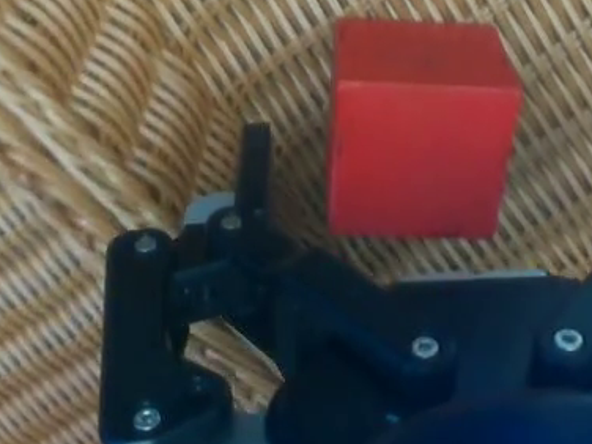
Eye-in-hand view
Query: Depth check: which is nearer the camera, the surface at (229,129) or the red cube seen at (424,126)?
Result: the red cube seen at (424,126)
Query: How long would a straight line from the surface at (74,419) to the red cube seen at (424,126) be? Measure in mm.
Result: ~220 millimeters
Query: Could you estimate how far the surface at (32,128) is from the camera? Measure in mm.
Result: ~273 millimeters
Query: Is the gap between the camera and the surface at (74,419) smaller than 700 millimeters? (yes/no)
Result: yes
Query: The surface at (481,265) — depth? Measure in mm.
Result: ~355 millimeters
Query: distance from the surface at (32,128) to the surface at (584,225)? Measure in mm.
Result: ~194 millimeters
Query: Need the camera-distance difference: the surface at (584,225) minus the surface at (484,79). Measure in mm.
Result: ~80 millimeters
